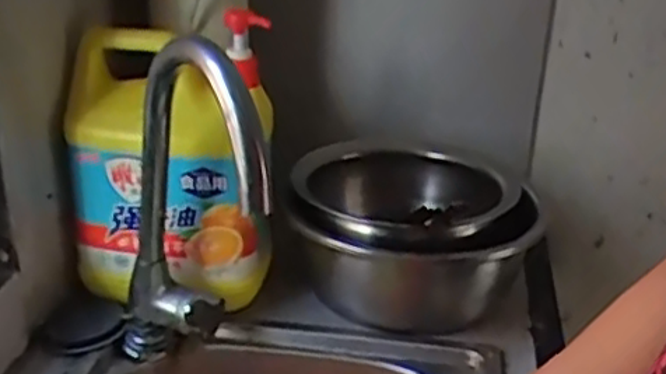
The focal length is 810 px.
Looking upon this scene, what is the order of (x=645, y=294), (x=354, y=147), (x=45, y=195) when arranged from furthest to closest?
(x=354, y=147) > (x=45, y=195) > (x=645, y=294)

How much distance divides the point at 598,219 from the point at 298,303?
1.587 ft

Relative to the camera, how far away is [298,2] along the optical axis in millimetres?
941

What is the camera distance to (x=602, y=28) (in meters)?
0.993

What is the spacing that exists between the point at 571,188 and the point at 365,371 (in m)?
0.462

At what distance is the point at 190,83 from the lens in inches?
28.04

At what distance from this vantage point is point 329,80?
100.9cm

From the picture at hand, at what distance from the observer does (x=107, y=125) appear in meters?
0.827

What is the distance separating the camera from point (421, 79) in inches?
43.81

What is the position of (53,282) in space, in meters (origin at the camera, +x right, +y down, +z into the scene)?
(-0.281, 0.096, 0.823)

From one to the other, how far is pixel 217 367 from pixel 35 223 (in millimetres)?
225

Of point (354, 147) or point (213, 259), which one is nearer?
point (213, 259)

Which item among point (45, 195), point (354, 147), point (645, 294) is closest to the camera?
point (645, 294)

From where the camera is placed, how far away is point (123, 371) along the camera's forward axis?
798 mm

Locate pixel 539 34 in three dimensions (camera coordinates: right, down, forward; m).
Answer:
(0.257, -0.190, 1.011)

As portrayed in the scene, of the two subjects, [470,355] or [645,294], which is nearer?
[645,294]

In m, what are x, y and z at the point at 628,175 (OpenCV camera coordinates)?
(0.400, -0.015, 1.093)

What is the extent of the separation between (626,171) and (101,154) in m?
0.684

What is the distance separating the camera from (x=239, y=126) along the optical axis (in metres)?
0.571

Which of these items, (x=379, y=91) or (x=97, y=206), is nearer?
(x=97, y=206)

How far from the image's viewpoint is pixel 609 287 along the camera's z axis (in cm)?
113.3

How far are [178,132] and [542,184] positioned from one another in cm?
58.4

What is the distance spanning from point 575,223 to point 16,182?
2.421 ft
